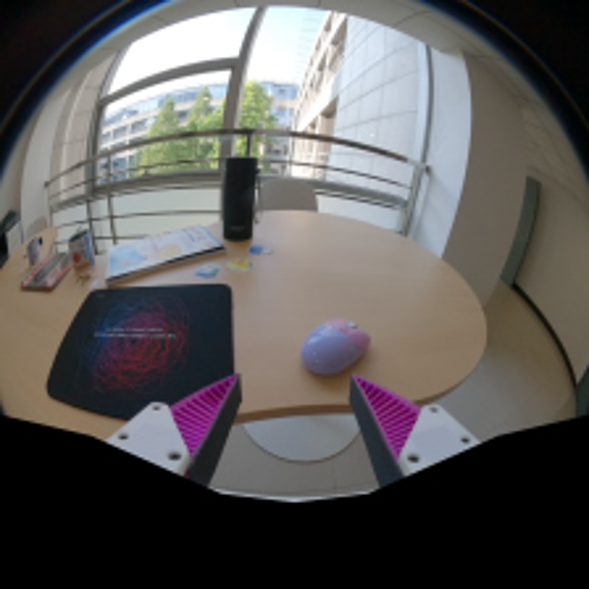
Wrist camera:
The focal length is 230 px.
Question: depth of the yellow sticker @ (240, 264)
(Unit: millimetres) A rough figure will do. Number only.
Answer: 454

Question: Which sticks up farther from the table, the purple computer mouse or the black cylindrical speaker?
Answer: black cylindrical speaker

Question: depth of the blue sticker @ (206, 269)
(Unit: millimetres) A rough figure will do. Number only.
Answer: 423

